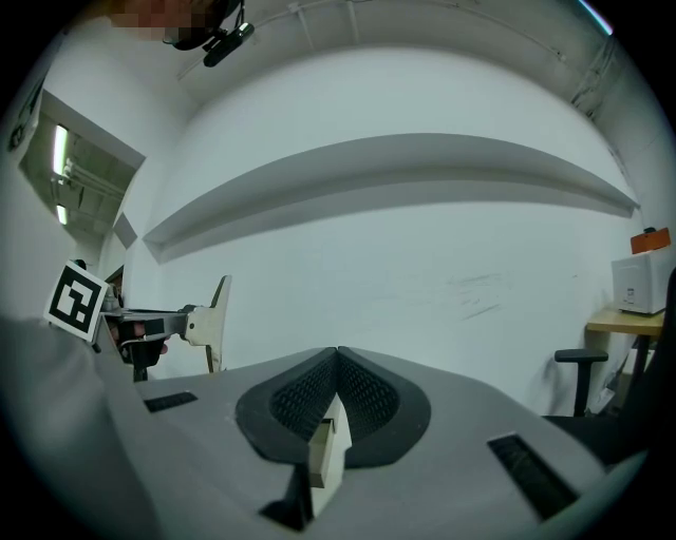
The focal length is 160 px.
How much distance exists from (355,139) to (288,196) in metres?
0.32

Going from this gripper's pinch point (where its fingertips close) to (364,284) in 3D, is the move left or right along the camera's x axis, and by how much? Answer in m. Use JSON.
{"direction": "right", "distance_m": 0.091}

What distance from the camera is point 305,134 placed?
41.9cm

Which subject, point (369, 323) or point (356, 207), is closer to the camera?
point (369, 323)

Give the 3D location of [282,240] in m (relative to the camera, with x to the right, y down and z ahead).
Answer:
(-0.195, -0.103, 0.550)

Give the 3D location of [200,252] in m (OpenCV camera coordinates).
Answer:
(-0.680, -0.085, 0.648)

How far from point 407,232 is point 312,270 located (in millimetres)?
325

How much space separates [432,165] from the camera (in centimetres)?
46.7

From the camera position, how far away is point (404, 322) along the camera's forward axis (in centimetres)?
42.9

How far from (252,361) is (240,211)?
62.4 cm

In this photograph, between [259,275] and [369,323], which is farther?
[259,275]

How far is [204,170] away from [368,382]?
36.24 inches

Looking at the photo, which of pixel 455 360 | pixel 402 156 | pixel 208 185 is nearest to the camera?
pixel 455 360

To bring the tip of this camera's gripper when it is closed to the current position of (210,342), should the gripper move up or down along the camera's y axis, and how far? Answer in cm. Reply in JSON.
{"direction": "down", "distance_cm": 5.4}

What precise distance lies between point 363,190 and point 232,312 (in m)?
0.67

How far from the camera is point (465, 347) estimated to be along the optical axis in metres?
0.38

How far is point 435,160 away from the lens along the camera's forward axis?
0.44 meters

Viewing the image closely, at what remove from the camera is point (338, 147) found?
400 millimetres

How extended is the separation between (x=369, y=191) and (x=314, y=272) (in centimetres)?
33.7

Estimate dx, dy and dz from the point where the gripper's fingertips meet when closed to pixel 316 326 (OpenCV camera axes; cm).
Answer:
(-5.7, 12.5, 37.1)

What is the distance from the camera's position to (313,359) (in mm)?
89

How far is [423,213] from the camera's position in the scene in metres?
0.47

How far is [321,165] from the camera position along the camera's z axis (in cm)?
46.6

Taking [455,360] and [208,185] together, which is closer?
[455,360]

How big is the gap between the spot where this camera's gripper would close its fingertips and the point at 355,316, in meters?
0.37

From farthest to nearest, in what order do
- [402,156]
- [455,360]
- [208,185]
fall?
[208,185]
[402,156]
[455,360]

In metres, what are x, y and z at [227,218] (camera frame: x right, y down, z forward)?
(-0.506, -0.236, 0.636)
